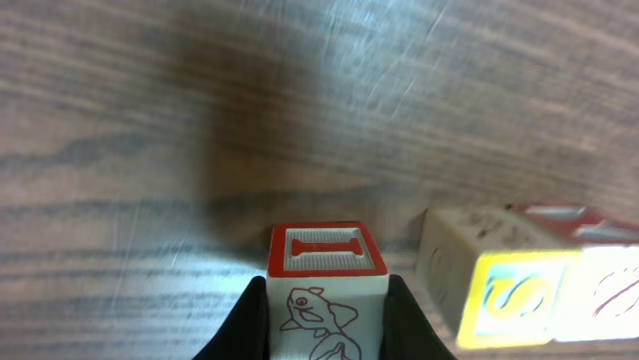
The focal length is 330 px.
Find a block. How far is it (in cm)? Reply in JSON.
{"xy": [326, 274], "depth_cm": 7.8}
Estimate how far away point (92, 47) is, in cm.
8.2
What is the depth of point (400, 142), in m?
0.10
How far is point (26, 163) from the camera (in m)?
0.09
